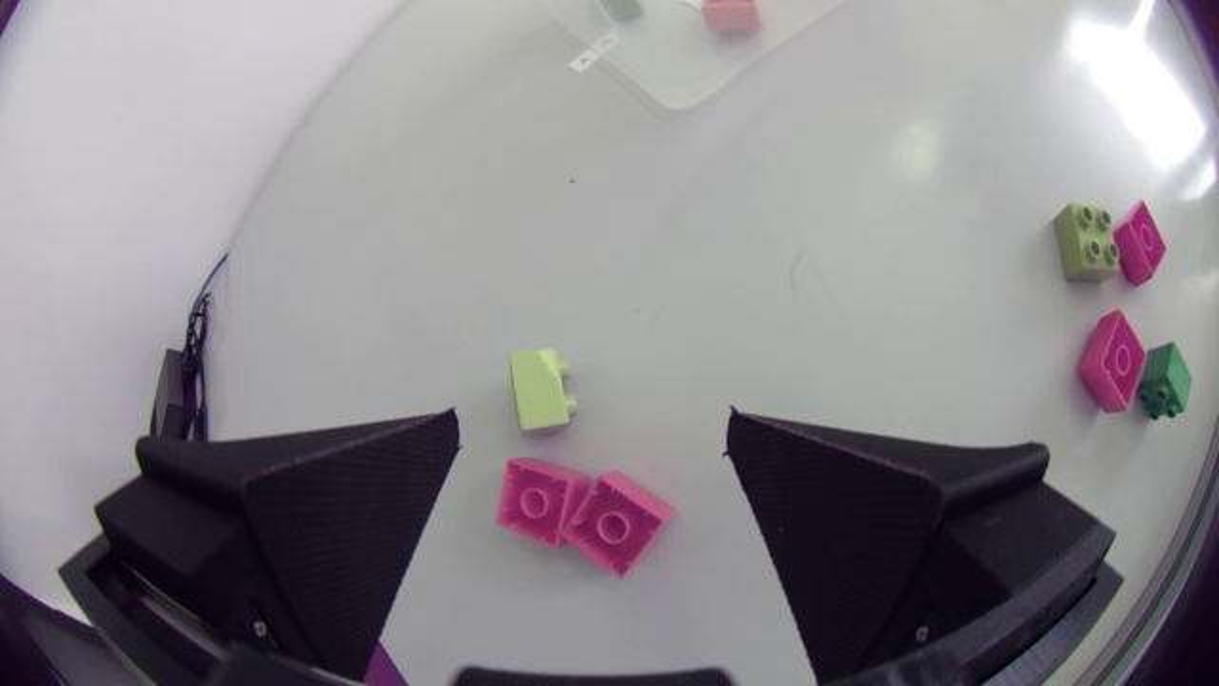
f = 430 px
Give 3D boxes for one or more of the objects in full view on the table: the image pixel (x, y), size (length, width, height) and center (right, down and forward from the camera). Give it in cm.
1. pink toy block: [619, 519]; [3.4, 3.1, 2.3]; [0.6, 7.2, 16.5] cm

